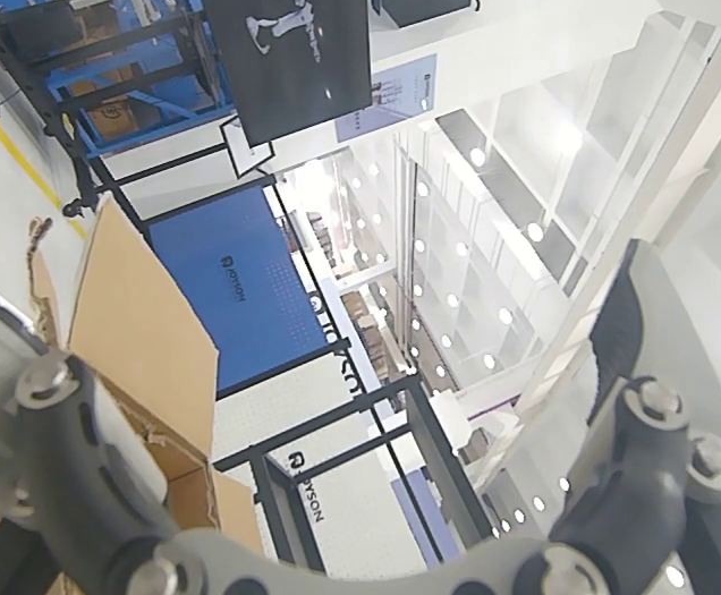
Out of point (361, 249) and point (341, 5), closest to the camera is point (341, 5).
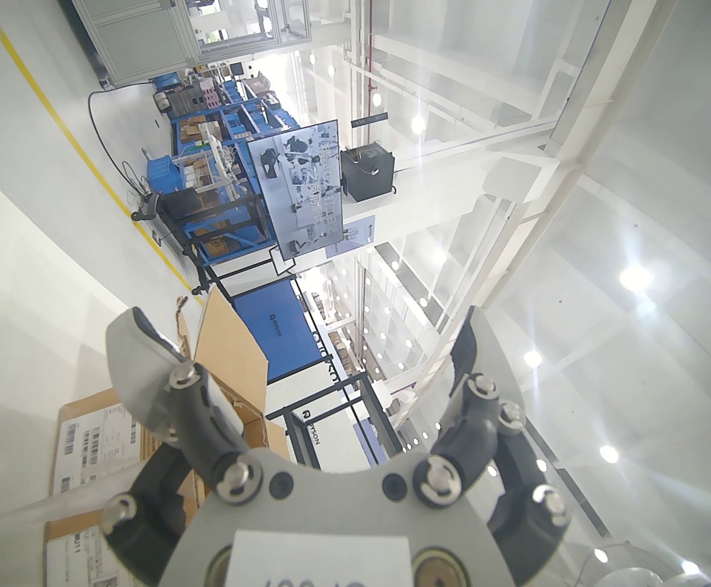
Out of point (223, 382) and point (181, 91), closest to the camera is point (223, 382).
